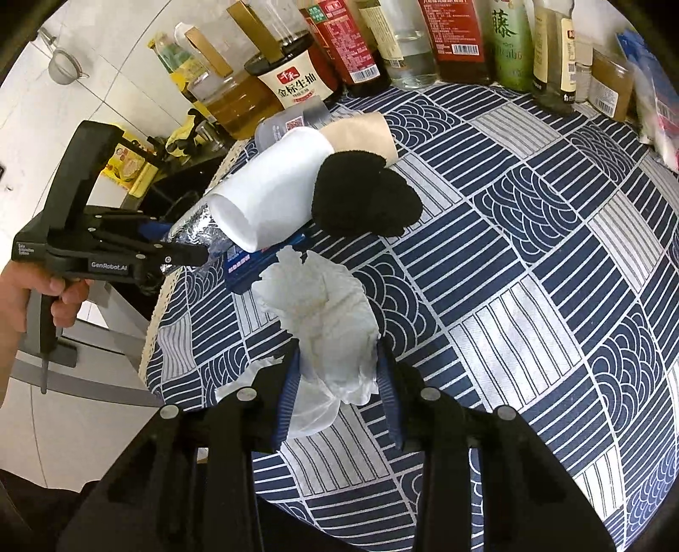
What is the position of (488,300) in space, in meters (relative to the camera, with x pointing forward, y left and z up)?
(0.149, -0.098, -0.012)

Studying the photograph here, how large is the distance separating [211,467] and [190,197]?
0.589 m

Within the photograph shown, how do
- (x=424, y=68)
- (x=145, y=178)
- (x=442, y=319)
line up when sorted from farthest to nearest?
(x=145, y=178) > (x=424, y=68) > (x=442, y=319)

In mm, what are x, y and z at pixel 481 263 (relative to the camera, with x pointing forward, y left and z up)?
(158, -99, 12)

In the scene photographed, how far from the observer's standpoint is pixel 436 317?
0.161m

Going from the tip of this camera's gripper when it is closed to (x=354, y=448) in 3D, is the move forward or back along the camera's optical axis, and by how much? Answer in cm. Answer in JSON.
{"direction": "forward", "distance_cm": 2.0}

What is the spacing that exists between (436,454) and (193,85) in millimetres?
462

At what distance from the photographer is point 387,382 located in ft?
0.303

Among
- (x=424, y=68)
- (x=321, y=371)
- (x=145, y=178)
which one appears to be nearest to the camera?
(x=321, y=371)

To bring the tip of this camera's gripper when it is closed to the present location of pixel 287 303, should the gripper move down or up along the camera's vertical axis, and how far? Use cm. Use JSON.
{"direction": "up", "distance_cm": 2.5}

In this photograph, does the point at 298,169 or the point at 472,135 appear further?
the point at 472,135

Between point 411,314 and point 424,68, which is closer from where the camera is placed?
point 411,314

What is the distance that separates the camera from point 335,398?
0.127 m

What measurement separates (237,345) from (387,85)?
1.159ft

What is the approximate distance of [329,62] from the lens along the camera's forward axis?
0.251 metres

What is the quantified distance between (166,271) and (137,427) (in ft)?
3.138

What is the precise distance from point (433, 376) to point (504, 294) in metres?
0.071

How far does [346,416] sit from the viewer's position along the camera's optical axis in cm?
15.9

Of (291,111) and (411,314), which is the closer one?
(411,314)

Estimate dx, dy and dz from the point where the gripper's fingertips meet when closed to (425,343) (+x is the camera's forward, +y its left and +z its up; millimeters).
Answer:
(28, -56, -3)

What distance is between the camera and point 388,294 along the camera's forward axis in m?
0.181

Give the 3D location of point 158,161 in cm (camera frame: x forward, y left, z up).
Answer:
(51.5, 46.9, 31.6)

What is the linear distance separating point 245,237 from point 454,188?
0.542ft

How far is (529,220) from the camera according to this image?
151 millimetres

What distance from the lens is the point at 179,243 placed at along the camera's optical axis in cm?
19.8

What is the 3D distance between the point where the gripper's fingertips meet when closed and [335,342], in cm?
1.0

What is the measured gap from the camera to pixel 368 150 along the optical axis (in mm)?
184
